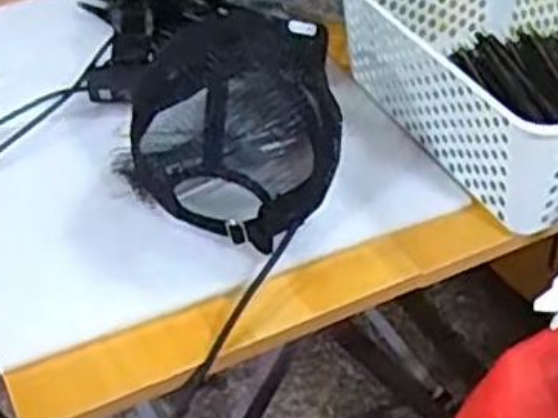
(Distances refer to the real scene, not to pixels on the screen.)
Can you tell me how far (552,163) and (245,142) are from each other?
0.251 m

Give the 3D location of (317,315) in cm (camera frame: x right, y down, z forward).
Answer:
(2.7, 7.5, 64.3)

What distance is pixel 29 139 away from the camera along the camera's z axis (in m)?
0.804

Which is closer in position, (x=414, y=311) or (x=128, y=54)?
(x=128, y=54)

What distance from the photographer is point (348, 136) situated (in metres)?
0.747

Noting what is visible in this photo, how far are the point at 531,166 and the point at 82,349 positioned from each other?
0.341m

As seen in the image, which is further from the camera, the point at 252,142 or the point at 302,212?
the point at 252,142

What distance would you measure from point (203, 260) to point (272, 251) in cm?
5.4

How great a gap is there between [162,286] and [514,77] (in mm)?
338

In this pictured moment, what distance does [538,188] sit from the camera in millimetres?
656

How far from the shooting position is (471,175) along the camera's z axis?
713 mm

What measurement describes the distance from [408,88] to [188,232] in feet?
0.734

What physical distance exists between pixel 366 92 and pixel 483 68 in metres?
0.121

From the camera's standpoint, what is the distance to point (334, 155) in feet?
2.350

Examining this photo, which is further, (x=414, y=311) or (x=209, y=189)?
(x=414, y=311)

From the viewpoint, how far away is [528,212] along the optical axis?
26.63 inches

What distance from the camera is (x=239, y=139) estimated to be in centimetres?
75.5

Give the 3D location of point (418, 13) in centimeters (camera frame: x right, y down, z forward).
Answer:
(13.5, -18.9, 88.2)

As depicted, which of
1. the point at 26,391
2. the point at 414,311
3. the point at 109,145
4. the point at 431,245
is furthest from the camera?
the point at 414,311

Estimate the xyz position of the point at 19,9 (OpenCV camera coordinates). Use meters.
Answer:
(-0.264, -0.202, 0.934)

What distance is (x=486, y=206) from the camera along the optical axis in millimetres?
700

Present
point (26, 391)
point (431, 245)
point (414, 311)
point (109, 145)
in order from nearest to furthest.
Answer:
point (26, 391) < point (431, 245) < point (109, 145) < point (414, 311)

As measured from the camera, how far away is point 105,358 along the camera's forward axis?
2.131ft
